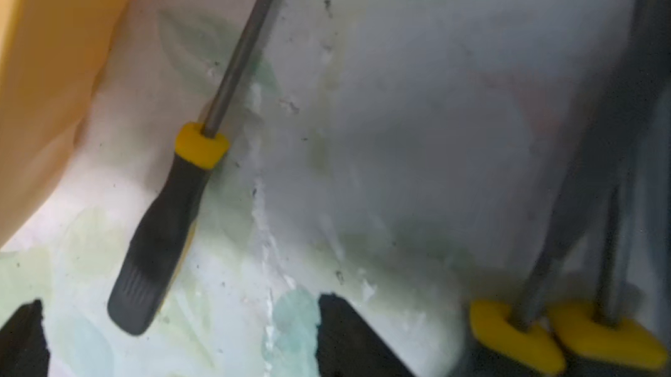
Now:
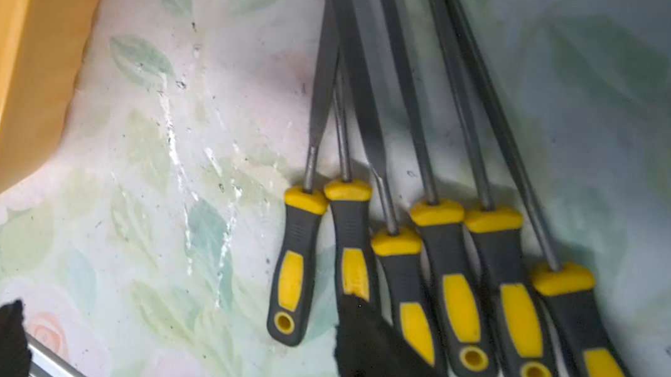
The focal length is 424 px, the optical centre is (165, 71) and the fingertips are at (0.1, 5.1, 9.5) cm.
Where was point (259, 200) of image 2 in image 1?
[407, 307]
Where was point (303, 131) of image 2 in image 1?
[522, 218]
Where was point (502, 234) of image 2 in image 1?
out of view
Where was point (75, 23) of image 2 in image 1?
out of view
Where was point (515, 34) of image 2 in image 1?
out of view
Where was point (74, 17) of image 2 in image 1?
out of view
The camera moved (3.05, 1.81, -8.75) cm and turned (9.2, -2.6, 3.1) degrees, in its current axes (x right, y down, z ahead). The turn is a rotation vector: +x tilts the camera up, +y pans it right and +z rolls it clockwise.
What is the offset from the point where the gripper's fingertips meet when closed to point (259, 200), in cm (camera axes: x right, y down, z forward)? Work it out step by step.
In image 1: (407, 307)
Lens distortion: small
Without the rotation = (407, 307) rotated by (-9.2, 2.6, -3.1) degrees = (479, 398)
Disparity in x = 479 - 259 = 220 px
Pixels from centre = 479 - 165 = 314 px
Depth = (focal length * move right - pixels from centre * move ahead) / disparity = (424 * 3.05 - 314 * (-8.75)) / 220 = (1293.2 - (-2747.5)) / 220 = 4040.7 / 220 = 18.4 cm
Right of the camera ≈ 4.1 cm
Down from the camera ≈ 5.2 cm
From the fingertips = (right, down, depth) - fingertips = (4.1, 5.2, 18.4) - (0.1, 5.1, 9.5) = (4.0, 0.1, 8.9) cm
Between the fingers? no
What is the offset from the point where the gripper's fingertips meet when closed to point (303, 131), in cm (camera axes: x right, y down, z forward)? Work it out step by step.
In image 1: (522, 218)
Lens distortion: small
Without the rotation = (522, 218) rotated by (-9.2, 2.6, -3.1) degrees = (594, 285)
Disparity in x = 594 - 303 = 291 px
Pixels from centre = 594 - 165 = 429 px
Depth = (focal length * move right - pixels from centre * move ahead) / disparity = (424 * 3.05 - 429 * (-8.75)) / 291 = (1293.2 - (-3753.75)) / 291 = 5046.95 / 291 = 17.3 cm
Right of the camera ≈ 5.6 cm
Down from the camera ≈ 2.3 cm
From the fingertips = (right, down, depth) - fingertips = (5.6, 2.3, 17.3) - (0.1, 5.1, 9.5) = (5.5, -2.8, 7.8) cm
Between the fingers? no
